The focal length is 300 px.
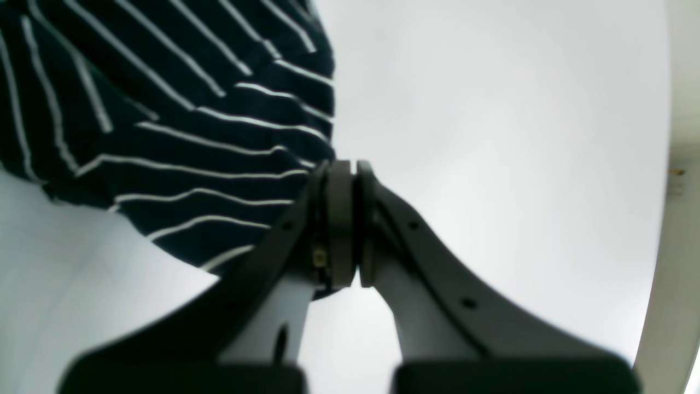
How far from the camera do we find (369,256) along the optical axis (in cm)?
10.0

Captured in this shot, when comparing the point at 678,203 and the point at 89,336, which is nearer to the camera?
the point at 89,336

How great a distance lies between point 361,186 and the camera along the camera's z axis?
4.03 inches

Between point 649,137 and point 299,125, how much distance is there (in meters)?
0.41

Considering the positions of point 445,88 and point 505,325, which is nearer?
point 505,325

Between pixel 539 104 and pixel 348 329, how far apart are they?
285 millimetres

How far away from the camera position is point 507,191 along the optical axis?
291 mm

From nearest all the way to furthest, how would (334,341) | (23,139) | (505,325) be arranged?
(505,325) → (23,139) → (334,341)

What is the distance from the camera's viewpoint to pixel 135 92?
0.610 ft

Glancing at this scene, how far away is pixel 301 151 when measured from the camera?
0.707 feet

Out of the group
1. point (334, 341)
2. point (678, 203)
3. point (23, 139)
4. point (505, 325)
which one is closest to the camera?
point (505, 325)

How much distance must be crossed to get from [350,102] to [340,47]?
0.04m

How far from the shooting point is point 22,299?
188 millimetres

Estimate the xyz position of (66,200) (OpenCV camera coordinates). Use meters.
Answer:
(-0.182, 0.002, 0.190)

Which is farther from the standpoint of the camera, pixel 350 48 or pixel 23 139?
pixel 350 48

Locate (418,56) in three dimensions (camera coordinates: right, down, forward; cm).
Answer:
(6.0, -12.4, 26.4)

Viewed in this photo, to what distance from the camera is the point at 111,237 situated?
200 mm

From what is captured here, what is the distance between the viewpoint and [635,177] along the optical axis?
1.111 ft

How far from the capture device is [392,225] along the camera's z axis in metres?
0.09

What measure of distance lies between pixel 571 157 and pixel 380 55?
0.747ft

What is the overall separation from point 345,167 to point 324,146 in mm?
123

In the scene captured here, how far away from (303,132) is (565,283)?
30.7 cm

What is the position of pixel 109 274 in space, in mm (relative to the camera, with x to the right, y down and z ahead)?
(-163, 52, 201)
